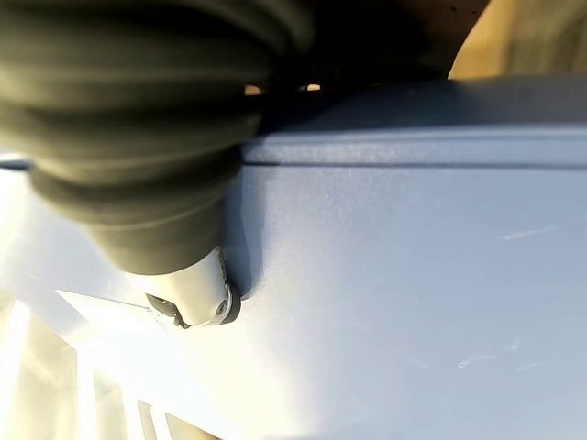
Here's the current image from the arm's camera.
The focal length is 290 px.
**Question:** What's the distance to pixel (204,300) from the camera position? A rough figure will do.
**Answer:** ~102mm

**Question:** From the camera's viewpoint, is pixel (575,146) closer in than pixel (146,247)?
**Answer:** yes

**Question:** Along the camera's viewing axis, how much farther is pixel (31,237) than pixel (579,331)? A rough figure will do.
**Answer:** ~74mm

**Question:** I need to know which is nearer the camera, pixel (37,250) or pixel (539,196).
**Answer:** pixel (539,196)

